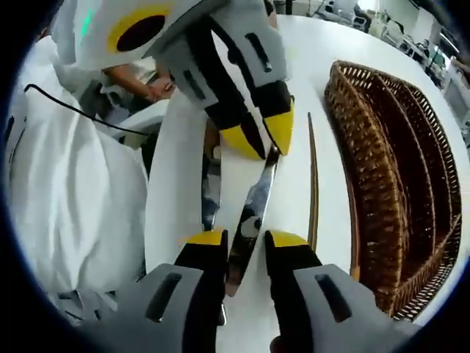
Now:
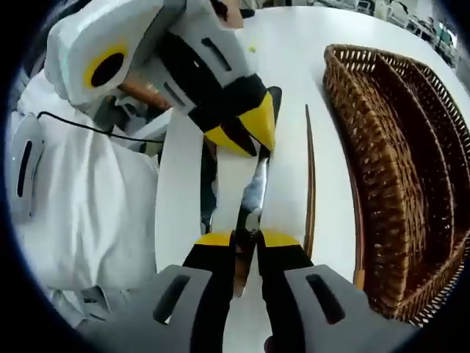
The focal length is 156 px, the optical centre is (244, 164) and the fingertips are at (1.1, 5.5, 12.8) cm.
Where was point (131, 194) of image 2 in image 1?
[115, 188]
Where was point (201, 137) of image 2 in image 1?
[203, 135]
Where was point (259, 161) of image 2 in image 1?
[267, 164]
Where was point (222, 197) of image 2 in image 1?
[224, 197]
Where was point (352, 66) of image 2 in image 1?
[352, 82]
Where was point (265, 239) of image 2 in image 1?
[274, 239]
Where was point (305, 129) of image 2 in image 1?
[308, 136]
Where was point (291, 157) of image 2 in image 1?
[295, 162]
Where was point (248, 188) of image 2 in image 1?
[254, 190]
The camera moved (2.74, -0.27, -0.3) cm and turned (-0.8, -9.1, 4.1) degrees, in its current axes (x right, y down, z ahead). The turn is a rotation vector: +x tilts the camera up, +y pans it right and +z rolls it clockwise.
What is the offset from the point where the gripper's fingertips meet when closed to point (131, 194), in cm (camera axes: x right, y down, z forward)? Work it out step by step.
Match in image 1: (115, 188)
Lens distortion: too large to triangulate
Estimated depth ≈ 21.7 cm
Right of the camera ≈ -19.8 cm
Down from the camera ≈ 5.3 cm
Offset = (right, down, depth) − fingertips = (-19.8, 5.3, 21.7) − (1.1, 5.5, 12.8) = (-20.9, -0.2, 8.9) cm
Between the fingers? no
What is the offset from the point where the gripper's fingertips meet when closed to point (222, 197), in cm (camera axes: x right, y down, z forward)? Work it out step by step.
Match in image 1: (224, 197)
Lens distortion: small
With the camera's turn undone = (224, 197) rotated by (0.8, 9.1, -4.1) degrees = (251, 195)
Shift in x = 251 − 222 = 29 px
Pixels from centre = 251 − 244 = 7 px
Depth = (focal length × move right − pixels from centre × move ahead) / shift = (156 × 2.74 − 7 × (-0.3)) / 29 = (427.44 − (-2.1)) / 29 = 429.54 / 29 = 14.8 cm
Right of the camera = (x − centre x) × depth / focal length = (222 − 244) × 14.8 / 156 = -2.1 cm
Down from the camera = (y − centre y) × depth / focal length = (197 − 164) × 14.8 / 156 = 3.1 cm
Offset = (right, down, depth) − fingertips = (-2.1, 3.1, 14.8) − (1.1, 5.5, 12.8) = (-3.2, -2.4, 2.0) cm
Between the fingers? no
